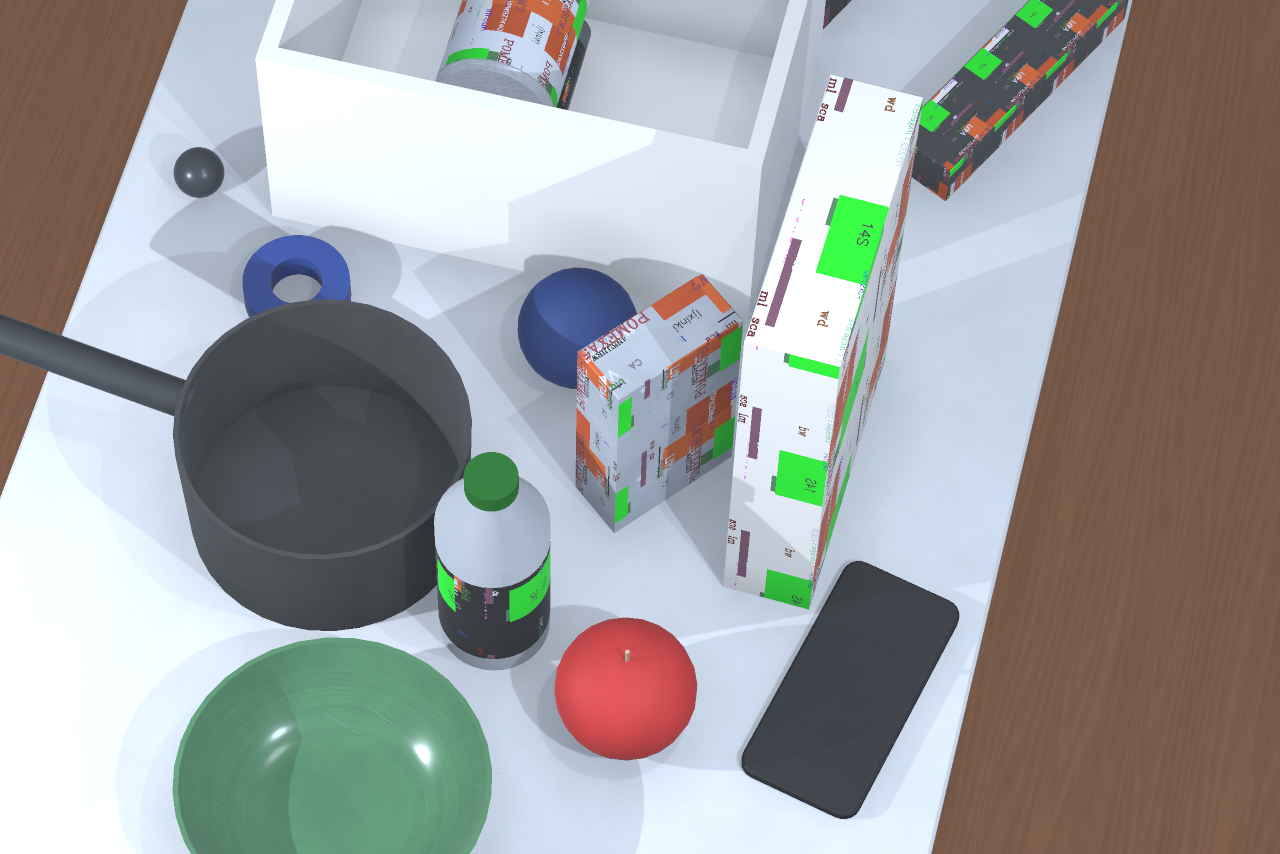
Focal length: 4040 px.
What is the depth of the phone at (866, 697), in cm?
232.2
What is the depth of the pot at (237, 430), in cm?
233.7
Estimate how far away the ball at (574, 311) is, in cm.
239.7
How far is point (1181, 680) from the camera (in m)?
3.17
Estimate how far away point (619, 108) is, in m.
2.52
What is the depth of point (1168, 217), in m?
3.38
